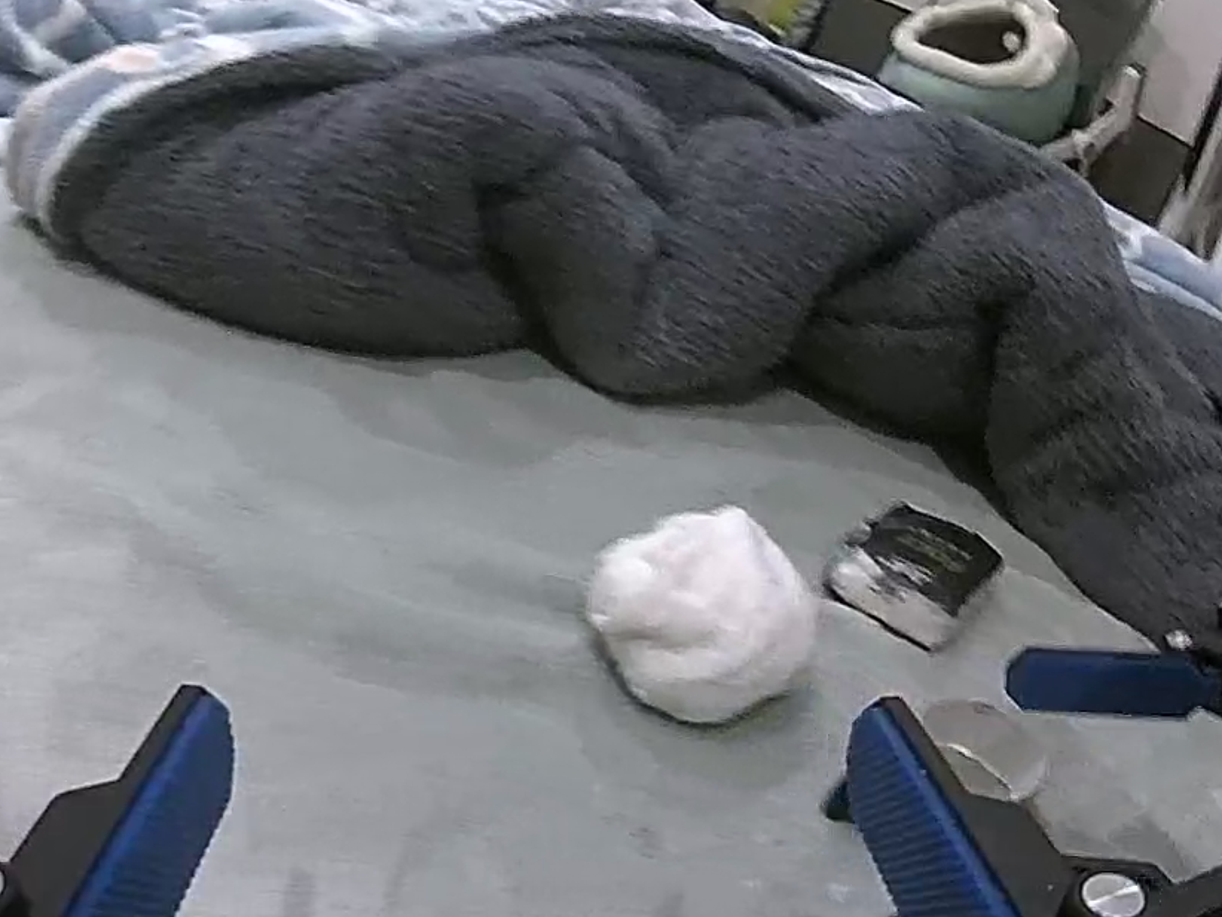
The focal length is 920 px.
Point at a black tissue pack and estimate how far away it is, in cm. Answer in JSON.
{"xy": [916, 571], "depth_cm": 32.1}
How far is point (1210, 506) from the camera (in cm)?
34.5
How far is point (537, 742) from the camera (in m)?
0.25
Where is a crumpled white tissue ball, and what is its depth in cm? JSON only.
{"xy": [703, 613], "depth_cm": 24.9}
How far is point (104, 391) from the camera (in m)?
0.34
